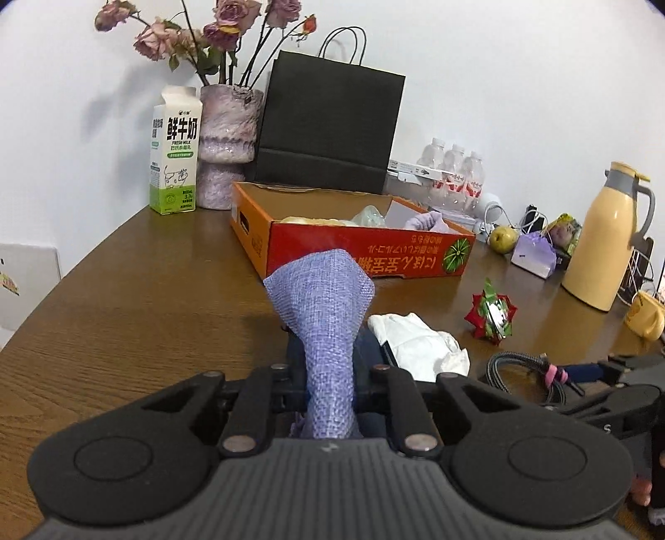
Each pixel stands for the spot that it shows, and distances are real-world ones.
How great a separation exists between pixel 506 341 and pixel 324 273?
0.258 meters

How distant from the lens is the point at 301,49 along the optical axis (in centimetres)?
54.3

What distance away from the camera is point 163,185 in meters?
0.464

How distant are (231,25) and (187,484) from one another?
1.749 ft

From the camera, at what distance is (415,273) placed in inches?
16.39

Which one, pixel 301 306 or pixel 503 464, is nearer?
pixel 503 464

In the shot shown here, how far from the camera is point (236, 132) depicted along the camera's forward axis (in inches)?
19.56

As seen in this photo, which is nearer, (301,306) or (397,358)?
(301,306)

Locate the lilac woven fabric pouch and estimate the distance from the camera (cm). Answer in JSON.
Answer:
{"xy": [321, 307], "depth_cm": 14.2}

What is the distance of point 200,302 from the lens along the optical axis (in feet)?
0.912

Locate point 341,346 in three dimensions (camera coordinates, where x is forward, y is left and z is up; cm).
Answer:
(12.1, -0.4, -2.8)

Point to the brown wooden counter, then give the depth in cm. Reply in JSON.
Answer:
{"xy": [146, 299], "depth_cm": 26.1}

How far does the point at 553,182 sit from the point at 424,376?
0.970 meters

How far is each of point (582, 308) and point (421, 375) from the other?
49.0 centimetres

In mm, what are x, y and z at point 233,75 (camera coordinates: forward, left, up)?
(546, 211, 435)

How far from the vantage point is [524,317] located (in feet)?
1.236

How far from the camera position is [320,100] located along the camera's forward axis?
51.4 cm

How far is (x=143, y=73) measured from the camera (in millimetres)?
487

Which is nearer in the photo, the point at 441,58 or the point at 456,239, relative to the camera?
the point at 456,239
